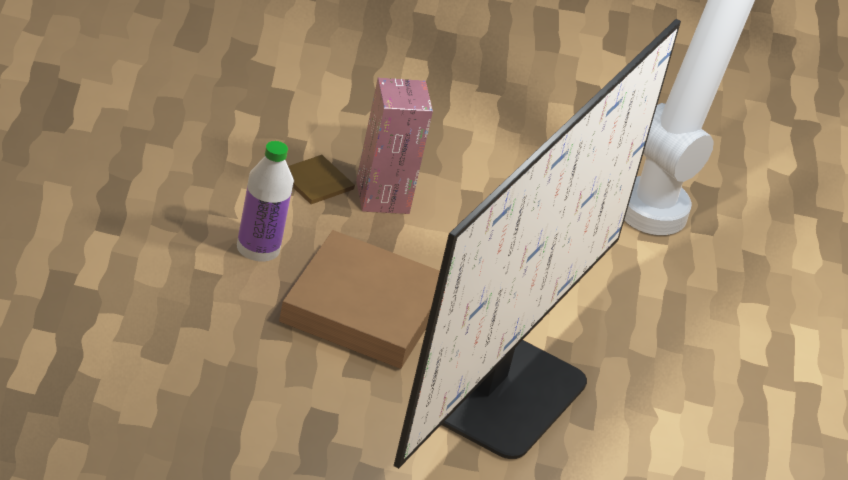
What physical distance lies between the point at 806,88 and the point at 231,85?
93.3 centimetres

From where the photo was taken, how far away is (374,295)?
3916 mm

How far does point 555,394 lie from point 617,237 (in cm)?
27.5

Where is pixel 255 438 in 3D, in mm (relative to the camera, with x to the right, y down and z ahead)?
(-217, 255, 3709)

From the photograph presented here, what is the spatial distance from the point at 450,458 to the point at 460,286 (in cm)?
36.1

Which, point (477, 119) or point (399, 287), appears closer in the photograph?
point (399, 287)

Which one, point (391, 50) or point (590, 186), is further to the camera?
point (391, 50)

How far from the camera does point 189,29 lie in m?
4.390

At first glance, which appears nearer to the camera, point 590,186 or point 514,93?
point 590,186

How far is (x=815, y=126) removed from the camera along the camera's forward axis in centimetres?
449.0

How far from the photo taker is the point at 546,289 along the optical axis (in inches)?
150.17

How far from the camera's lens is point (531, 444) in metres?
3.783

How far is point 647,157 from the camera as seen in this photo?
416.2 cm

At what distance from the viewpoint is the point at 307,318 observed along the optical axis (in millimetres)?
3875

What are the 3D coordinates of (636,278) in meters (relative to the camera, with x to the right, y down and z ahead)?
(0.303, 0.055, 4.111)

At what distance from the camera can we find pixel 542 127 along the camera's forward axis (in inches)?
171.52

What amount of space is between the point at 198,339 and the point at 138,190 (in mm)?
318
